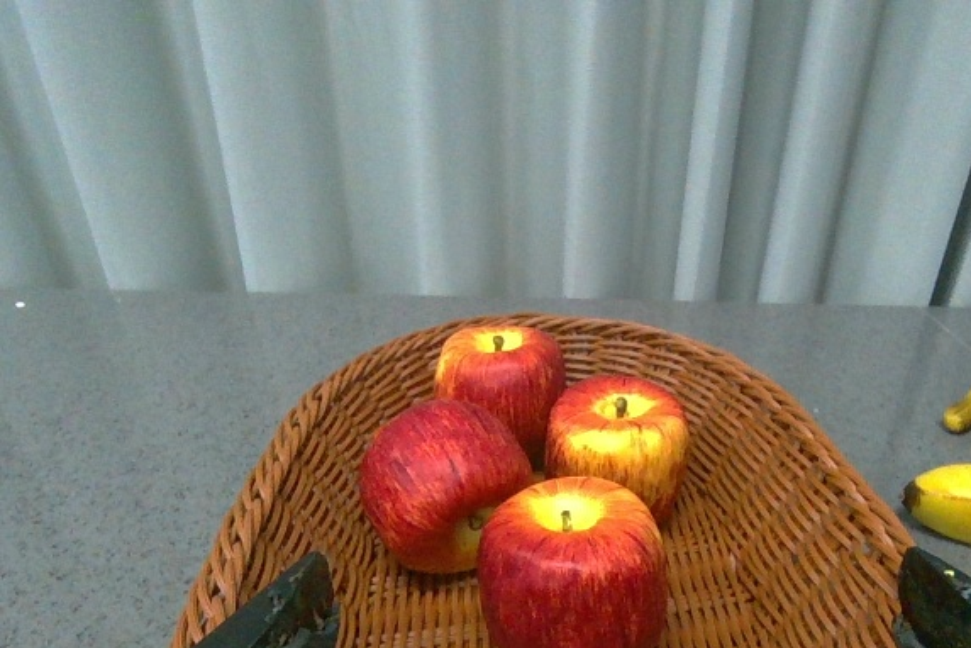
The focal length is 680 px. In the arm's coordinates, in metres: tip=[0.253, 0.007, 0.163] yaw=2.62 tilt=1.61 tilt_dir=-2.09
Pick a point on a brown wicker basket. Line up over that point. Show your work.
Brown wicker basket: pixel (797, 426)
Spot straight below the gripper: below the picture
Gap right in the picture ~ 0.106 m
Gap up in the picture ~ 0.184 m
Picture right, in the arm's axes = (cos(yaw), sin(yaw)) = (cos(2.62), sin(2.62)) = (-0.867, 0.498)
Picture up, in the arm's axes = (-sin(yaw), cos(yaw)) = (-0.498, -0.867)
Move = gap right * picture right + gap up * picture up = 0.106 * (-0.867, 0.498) + 0.184 * (-0.498, -0.867) = (-0.184, -0.107) m
Goal = tip + move = (0.253, 0.007) + (-0.184, -0.107) = (0.069, -0.100) m
Distance to move = sqrt((-0.184)**2 + (-0.107)**2) = 0.213 m
Already lined up (within 0.02 m)? 0.213 >= 0.02, so no
